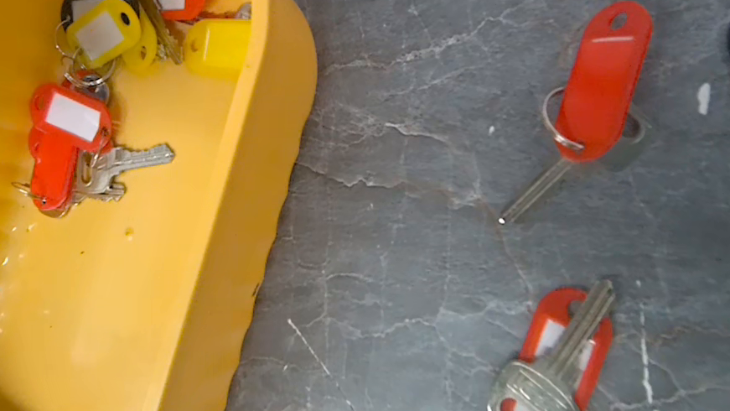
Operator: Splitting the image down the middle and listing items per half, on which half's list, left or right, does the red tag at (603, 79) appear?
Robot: right
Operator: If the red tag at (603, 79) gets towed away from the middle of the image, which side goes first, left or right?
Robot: right
